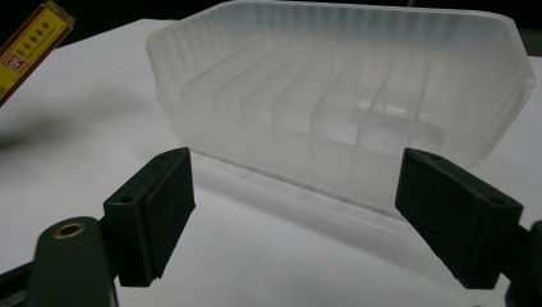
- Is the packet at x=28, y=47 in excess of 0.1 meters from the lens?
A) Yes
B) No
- A)
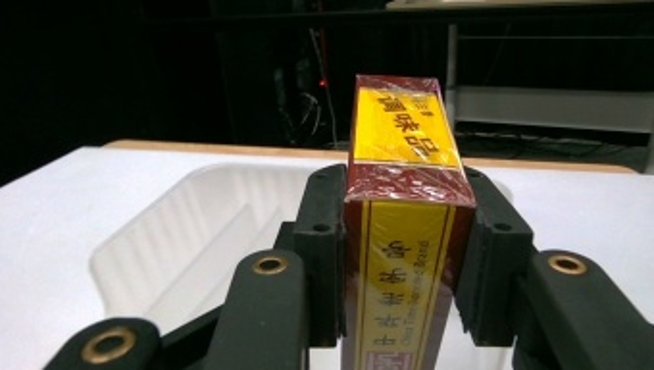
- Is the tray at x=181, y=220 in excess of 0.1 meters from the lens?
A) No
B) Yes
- B)
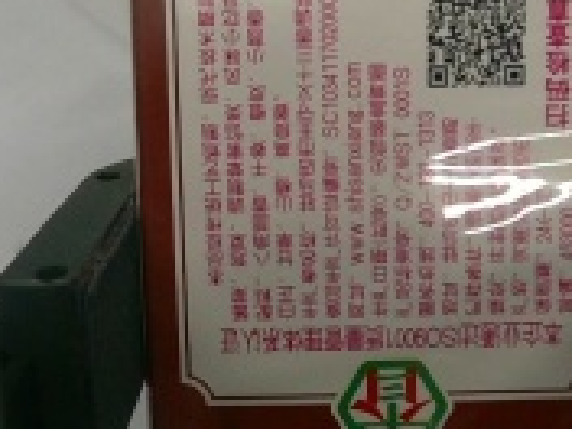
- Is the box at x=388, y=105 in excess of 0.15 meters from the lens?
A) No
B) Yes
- A)
